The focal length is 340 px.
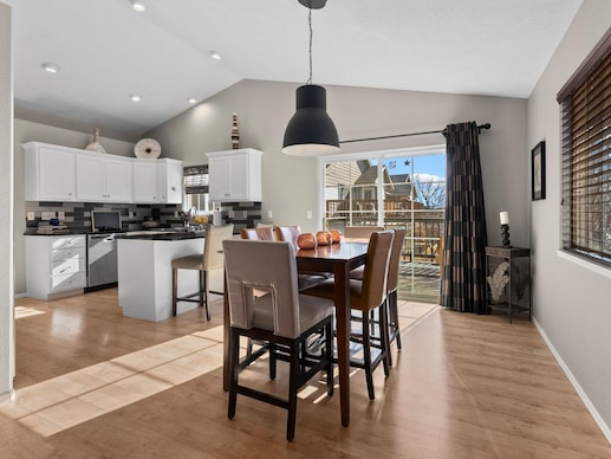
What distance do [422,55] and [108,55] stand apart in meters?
3.71

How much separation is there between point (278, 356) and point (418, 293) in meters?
2.83

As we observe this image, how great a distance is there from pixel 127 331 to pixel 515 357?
11.3 feet

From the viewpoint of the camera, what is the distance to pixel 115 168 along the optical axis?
5.58 meters

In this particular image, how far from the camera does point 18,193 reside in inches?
185

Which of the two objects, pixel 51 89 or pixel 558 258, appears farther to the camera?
pixel 51 89

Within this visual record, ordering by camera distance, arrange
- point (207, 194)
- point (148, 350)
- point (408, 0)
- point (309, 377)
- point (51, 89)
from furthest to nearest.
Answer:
point (207, 194), point (51, 89), point (148, 350), point (408, 0), point (309, 377)

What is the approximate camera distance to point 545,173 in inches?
115

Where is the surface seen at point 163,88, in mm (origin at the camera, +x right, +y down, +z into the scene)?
(-2132, -2135, 5137)

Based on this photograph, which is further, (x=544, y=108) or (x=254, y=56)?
(x=254, y=56)

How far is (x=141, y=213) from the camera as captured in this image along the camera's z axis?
6.36 metres

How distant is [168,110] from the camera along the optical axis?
582 cm

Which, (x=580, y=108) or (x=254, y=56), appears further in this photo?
(x=254, y=56)

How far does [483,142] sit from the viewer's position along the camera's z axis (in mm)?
3882

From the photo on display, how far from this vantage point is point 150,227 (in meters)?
6.17

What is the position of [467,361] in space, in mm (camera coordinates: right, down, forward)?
(1238, 1002, 2605)

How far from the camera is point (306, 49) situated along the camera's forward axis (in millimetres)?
3564

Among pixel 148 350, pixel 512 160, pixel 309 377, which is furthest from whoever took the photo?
pixel 512 160

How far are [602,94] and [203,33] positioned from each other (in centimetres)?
367

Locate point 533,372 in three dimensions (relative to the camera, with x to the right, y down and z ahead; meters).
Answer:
(1.62, 1.01, 2.41)

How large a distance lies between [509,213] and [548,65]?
63.1 inches

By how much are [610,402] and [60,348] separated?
3.82 metres

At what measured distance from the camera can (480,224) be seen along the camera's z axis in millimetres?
3786
